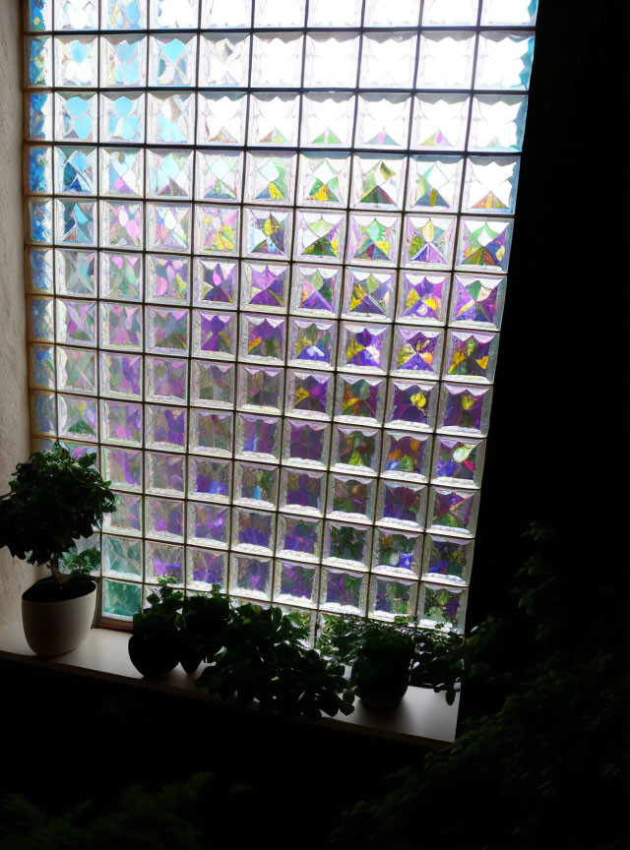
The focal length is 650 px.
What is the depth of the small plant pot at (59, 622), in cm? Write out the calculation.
Edges: (21, 615), (94, 615)
Actual size ≈ 27.2 cm
Size in pixels = 94 - 21 = 73 px
Depth = focal length · actual size / size in pixels = 650 · 27.2 / 73 = 242.2 cm
